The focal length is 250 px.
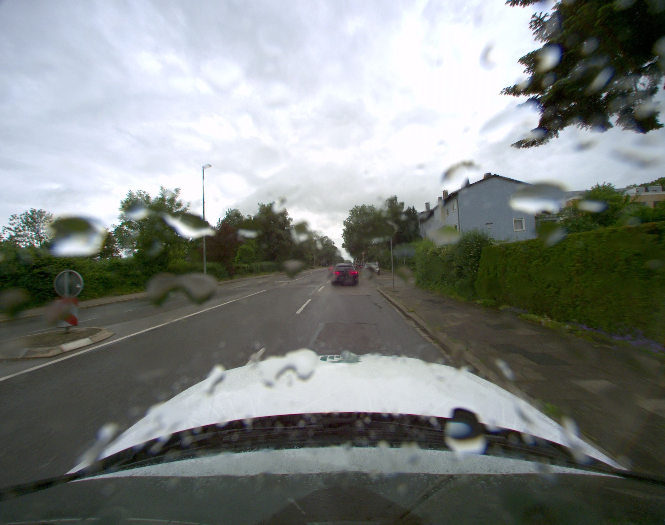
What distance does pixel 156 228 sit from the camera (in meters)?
18.4

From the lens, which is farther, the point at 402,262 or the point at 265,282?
the point at 402,262

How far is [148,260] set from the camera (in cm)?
1752

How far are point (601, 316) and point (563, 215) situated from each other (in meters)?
32.2

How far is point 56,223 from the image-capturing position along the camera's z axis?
39977mm

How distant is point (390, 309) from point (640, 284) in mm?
5197

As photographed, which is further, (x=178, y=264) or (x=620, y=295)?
(x=178, y=264)

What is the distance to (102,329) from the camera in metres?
5.56

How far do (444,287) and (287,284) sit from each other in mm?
10448

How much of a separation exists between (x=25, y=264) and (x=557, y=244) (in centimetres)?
1857

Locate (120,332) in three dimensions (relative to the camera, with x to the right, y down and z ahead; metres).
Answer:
(-4.93, 1.62, 5.68)

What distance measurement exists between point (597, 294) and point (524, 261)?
1752mm

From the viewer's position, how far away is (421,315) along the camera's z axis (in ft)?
20.9

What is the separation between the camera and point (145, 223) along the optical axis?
1677cm

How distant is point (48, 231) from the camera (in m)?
38.7

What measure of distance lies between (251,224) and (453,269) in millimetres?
45468

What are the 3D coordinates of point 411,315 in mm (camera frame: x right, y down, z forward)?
(2002, 1451, 6686)

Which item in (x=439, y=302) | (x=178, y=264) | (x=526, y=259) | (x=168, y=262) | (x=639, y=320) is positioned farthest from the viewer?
(x=178, y=264)

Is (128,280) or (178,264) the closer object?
(128,280)

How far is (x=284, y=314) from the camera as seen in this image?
7113 millimetres

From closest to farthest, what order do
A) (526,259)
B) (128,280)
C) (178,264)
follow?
(526,259) → (128,280) → (178,264)

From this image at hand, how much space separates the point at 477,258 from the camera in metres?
8.04

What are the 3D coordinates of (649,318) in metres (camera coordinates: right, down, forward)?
(4.37, 0.79, 3.48)
